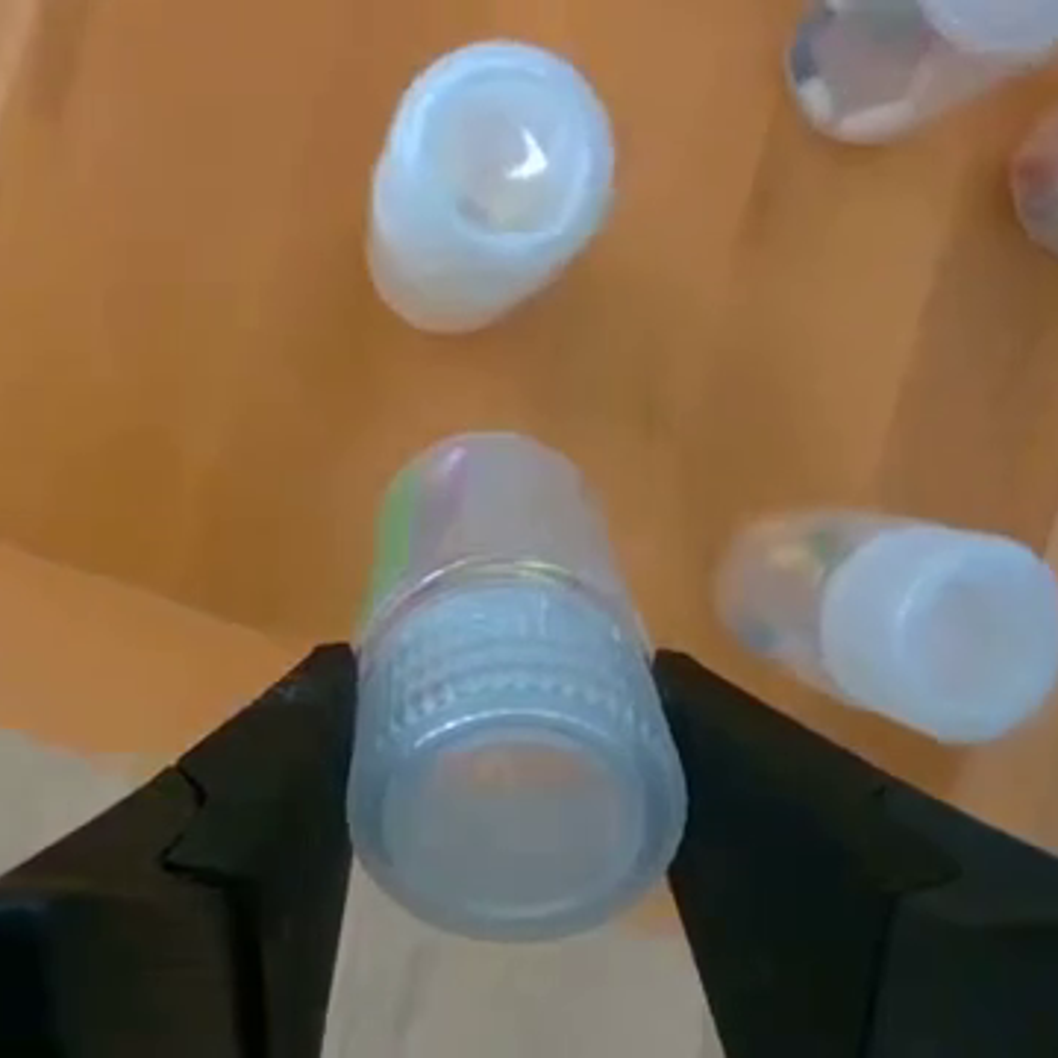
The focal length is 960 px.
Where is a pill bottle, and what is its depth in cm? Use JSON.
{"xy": [504, 692], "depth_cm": 8.4}
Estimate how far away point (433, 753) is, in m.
0.084
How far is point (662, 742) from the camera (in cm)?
8.7
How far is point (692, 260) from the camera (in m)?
0.198
